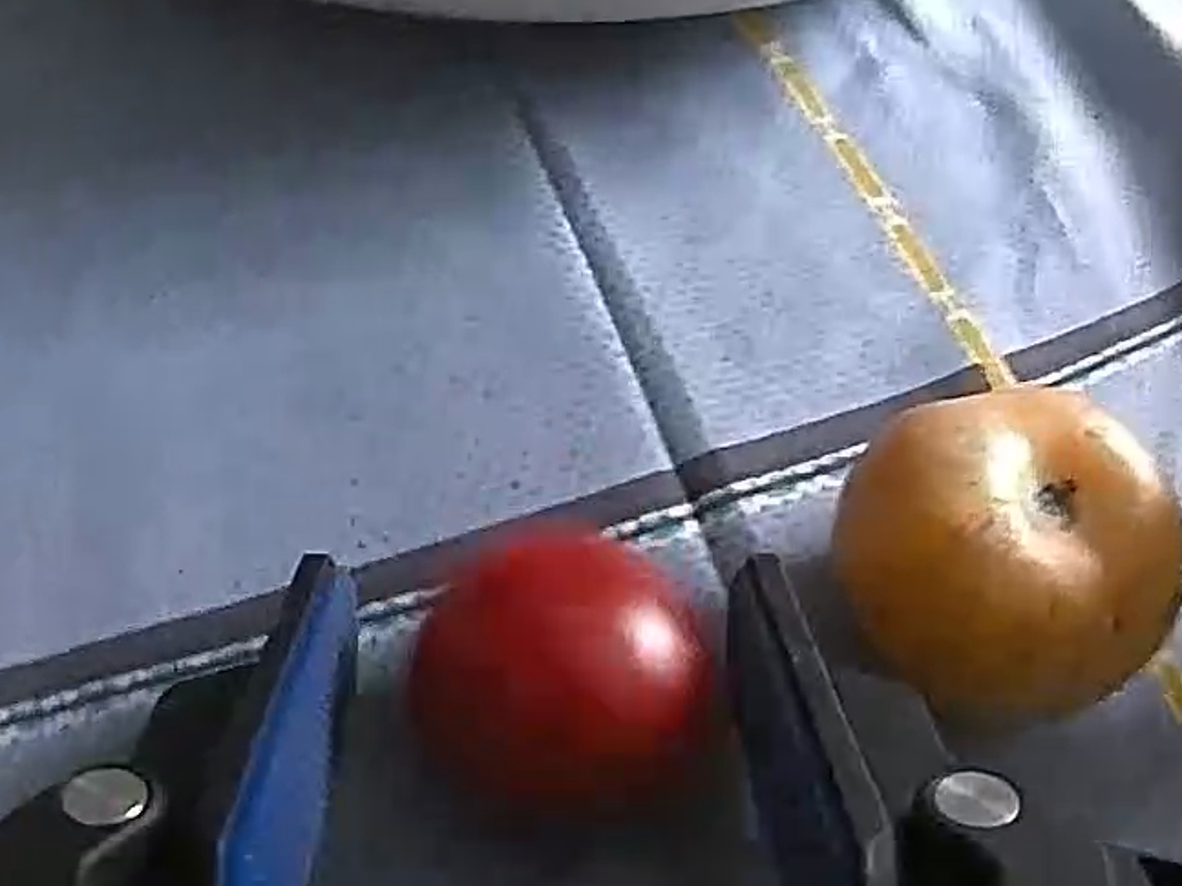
Input: If you removed whichever of the pale yellow-orange apple or the red fruit at (561,671) is further left in the image, which would remain?
Output: the pale yellow-orange apple
Input: Which direction should the pale yellow-orange apple be nudged, left or right, to bring it sideways toward the red fruit at (561,671) in the picture?
Output: left
